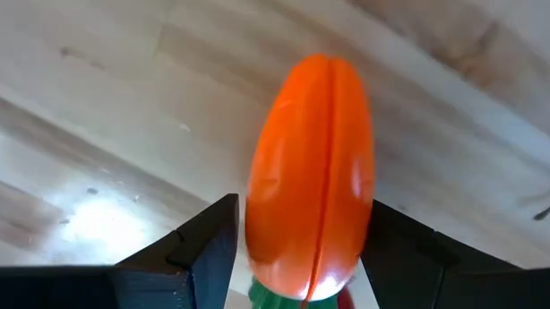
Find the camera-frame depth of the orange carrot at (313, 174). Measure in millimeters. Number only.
75
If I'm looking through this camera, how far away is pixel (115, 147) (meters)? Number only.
0.113
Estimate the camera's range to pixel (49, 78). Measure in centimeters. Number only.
10.2
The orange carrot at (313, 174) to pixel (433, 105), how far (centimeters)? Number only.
4.7
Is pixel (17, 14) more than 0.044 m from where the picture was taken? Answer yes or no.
Yes.
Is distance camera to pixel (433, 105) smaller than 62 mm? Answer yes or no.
No.
